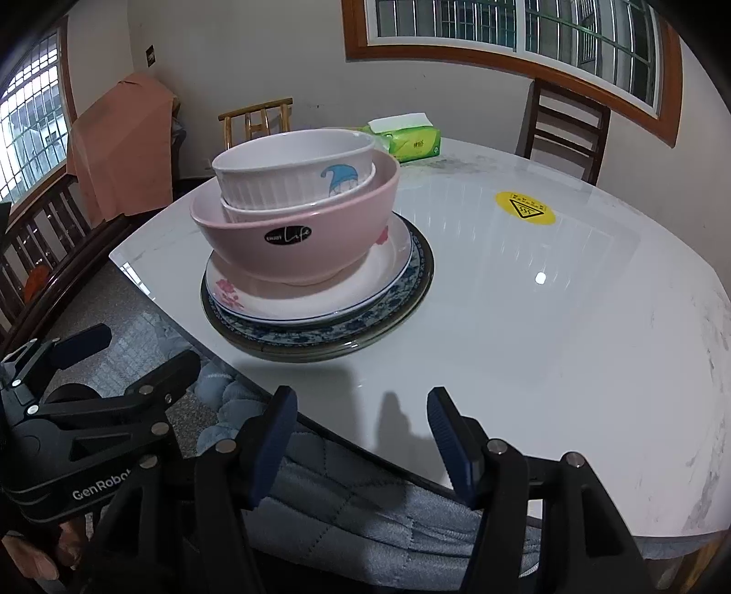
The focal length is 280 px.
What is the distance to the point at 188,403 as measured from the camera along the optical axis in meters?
0.81

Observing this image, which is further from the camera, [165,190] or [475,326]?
[165,190]

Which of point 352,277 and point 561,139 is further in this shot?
point 561,139

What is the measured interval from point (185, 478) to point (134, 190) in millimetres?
2211

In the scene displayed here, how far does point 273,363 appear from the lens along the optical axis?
0.632ft

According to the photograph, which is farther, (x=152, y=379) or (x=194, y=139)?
(x=194, y=139)

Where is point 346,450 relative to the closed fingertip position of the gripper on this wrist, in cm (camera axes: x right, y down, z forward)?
(-1.0, 4.5, 2.8)

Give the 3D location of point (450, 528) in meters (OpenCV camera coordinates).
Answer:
(0.051, 0.123, 0.123)

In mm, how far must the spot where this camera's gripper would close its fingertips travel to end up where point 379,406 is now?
46

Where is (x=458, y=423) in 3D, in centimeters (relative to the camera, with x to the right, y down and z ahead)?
(3.3, 3.7, 8.7)

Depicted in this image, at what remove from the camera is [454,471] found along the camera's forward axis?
7.6cm

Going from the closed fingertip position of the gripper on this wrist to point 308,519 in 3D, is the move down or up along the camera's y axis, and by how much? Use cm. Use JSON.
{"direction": "down", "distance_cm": 8.4}

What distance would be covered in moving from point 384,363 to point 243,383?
0.11m

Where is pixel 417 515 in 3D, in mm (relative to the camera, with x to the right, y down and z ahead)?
(32, 115, 130)

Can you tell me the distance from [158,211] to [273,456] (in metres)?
2.26

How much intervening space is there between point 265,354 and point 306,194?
0.10 m

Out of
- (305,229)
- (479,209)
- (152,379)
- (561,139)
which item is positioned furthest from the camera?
(561,139)

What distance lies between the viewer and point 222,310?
0.618 ft

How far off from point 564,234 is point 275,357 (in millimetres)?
373

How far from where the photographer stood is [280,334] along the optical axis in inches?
6.80

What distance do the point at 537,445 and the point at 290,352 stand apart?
0.17 metres

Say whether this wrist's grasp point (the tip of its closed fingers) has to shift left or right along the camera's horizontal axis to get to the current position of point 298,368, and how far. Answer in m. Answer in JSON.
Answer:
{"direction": "left", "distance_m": 0.045}

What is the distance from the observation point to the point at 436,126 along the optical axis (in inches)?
38.22

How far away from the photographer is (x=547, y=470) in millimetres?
64

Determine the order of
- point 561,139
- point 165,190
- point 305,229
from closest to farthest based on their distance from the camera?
point 305,229, point 561,139, point 165,190

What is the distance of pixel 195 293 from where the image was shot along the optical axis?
246 millimetres

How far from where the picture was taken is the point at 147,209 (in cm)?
150.5
